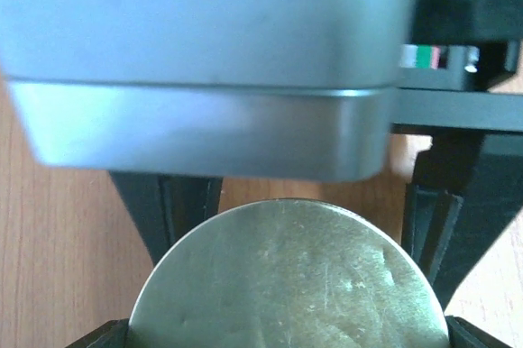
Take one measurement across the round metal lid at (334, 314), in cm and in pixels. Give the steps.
True span ≈ 7.8 cm
Edges: (132, 314), (443, 314)
Apparent span = 443 − 132 = 311 px
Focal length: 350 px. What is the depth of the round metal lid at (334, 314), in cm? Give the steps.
Distance from the camera = focal length × true span ÷ apparent span = 350 × 7.8 ÷ 311 = 8.8 cm
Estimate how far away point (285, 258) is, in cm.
9.1
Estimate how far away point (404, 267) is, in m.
0.09
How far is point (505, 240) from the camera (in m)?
0.15
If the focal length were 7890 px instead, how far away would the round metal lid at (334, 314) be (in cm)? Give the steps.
Distance from the camera = focal length × true span ÷ apparent span = 7890 × 7.8 ÷ 311 = 197.9 cm
